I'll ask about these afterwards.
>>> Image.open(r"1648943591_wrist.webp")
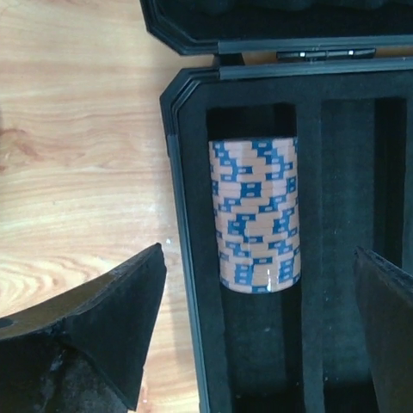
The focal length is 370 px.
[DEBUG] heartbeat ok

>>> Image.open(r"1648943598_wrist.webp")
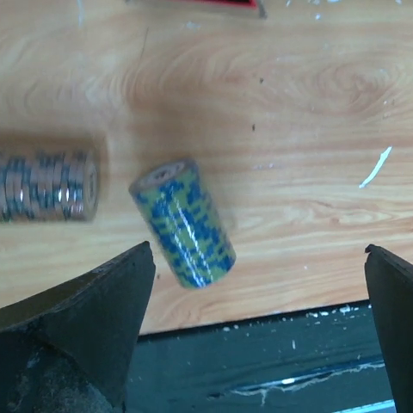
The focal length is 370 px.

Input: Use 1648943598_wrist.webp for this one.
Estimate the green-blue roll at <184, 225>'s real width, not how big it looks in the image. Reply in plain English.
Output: Just about 3.6 cm.
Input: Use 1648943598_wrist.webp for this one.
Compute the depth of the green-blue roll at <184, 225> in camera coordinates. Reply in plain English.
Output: I'd say 19.7 cm.
